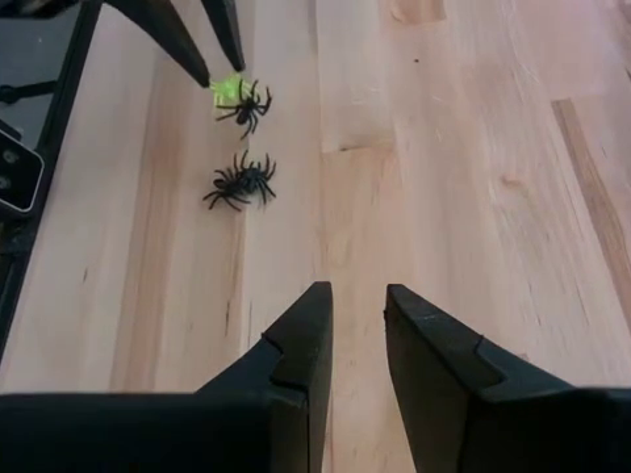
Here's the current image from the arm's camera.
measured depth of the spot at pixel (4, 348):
242 mm.
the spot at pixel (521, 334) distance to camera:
188 mm.
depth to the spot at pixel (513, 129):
232 mm.
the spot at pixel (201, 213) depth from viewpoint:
253 mm.
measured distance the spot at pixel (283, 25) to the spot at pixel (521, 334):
255 mm.
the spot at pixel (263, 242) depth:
236 mm.
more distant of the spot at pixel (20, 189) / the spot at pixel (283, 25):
The spot at pixel (283, 25).
